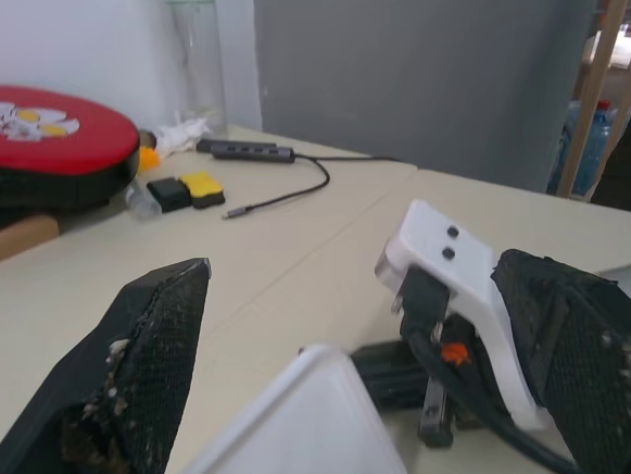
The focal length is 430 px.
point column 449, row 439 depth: 18.5 cm
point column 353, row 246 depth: 41.9 cm
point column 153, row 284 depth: 8.0 cm
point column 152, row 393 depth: 6.8 cm
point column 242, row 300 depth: 35.0 cm
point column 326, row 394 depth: 17.5 cm
